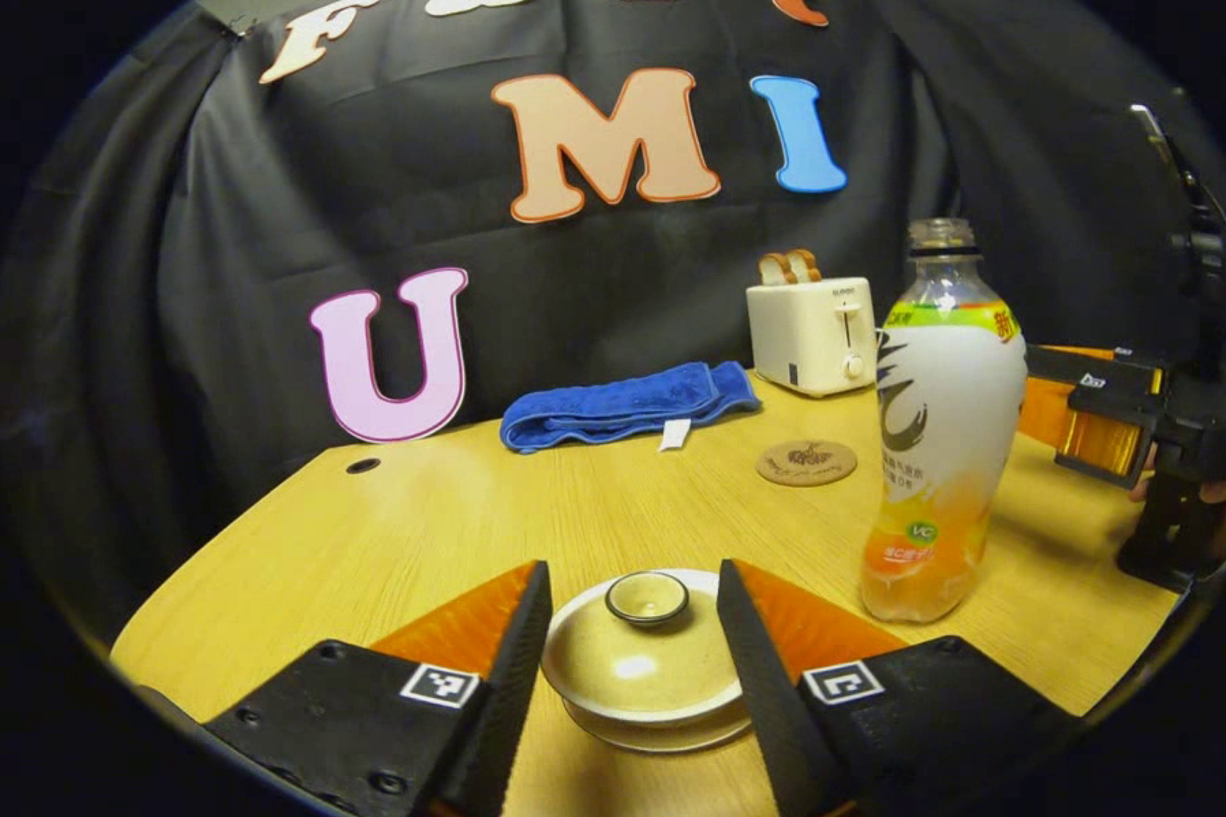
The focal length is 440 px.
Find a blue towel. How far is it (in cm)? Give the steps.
Position in the image: (593, 414)
Opposite edges: (501, 430), (749, 383)
Span in pixels = √((749 - 501)² + (430 - 383)²) = 252 px
Physical span ≈ 34.4 cm
Distance = focal length × physical span / span in pixels = 440 × 34.4 / 252 = 60.1 cm
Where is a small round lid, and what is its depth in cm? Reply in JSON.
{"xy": [635, 660], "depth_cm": 11.1}
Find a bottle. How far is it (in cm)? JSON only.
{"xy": [950, 346], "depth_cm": 10.4}
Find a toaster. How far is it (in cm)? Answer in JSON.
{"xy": [811, 319], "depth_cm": 49.2}
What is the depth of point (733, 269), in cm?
71.6
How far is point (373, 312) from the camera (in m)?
0.626
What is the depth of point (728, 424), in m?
0.503
